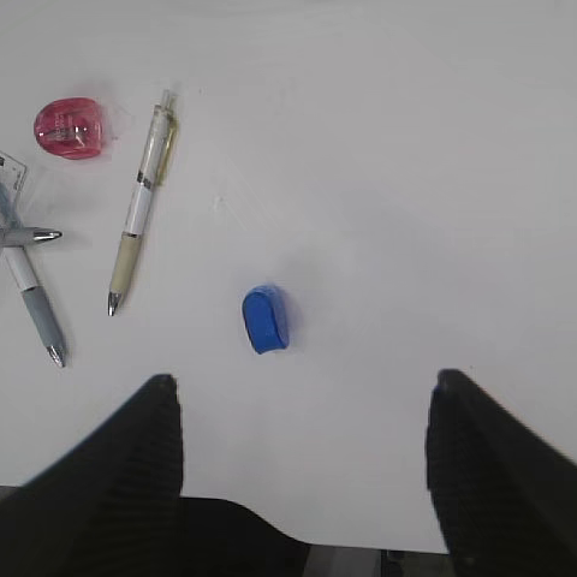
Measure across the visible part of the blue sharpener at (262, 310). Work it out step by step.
True size ≈ 3.8 cm
Endpoints: (258, 286), (270, 350)
Size in pixels = √((270 − 258)² + (350 − 286)²) = 65 px
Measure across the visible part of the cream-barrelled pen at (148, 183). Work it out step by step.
True size ≈ 14.8 cm
Endpoints: (115, 313), (172, 93)
Size in pixels = √((172 − 115)² + (313 − 93)²) = 227 px
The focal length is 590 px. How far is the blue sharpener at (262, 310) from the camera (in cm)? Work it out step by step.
Depth = focal length × true size ÷ size in pixels = 590 × 3.8 ÷ 65 = 34.5 cm
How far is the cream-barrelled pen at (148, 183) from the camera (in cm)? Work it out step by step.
Depth = focal length × true size ÷ size in pixels = 590 × 14.8 ÷ 227 = 38.5 cm
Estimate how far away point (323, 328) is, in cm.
36.9
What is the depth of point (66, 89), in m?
0.39
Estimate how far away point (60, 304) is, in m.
0.40
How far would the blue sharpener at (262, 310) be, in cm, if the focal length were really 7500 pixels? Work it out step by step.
Depth = focal length × true size ÷ size in pixels = 7500 × 3.8 ÷ 65 = 438.5 cm
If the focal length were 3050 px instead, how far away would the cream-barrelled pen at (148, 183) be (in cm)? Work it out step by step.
Depth = focal length × true size ÷ size in pixels = 3050 × 14.8 ÷ 227 = 198.9 cm
